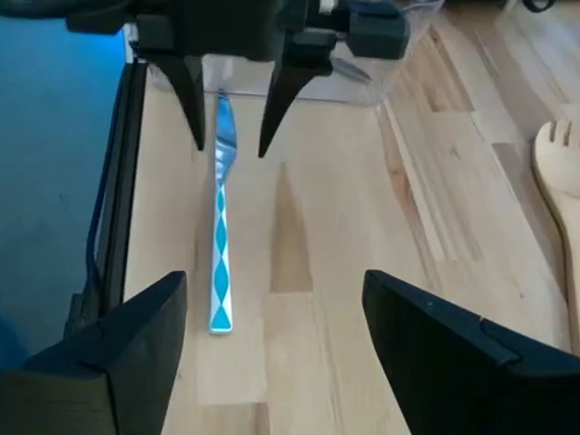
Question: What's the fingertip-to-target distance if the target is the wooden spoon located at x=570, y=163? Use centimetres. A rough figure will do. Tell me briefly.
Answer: Around 36cm to the wooden spoon located at x=570, y=163.

